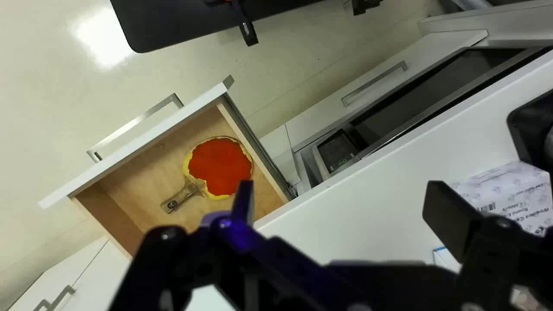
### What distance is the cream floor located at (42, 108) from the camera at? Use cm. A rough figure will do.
134 cm

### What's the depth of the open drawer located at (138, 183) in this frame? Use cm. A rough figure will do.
77 cm

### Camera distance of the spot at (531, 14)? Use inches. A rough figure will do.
30 in

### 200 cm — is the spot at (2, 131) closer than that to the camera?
yes

